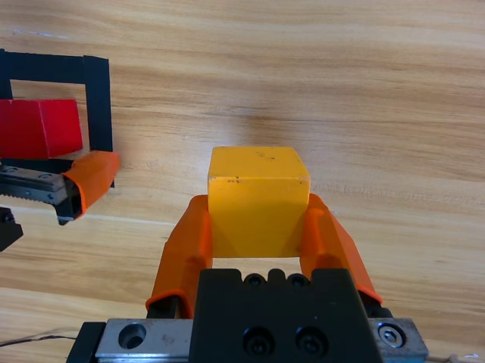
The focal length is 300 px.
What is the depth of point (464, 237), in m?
0.242
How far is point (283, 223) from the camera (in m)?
0.127
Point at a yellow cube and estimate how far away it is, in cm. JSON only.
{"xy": [258, 193], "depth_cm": 12.1}
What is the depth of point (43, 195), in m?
0.164
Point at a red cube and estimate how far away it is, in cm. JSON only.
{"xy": [39, 128], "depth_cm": 20.0}
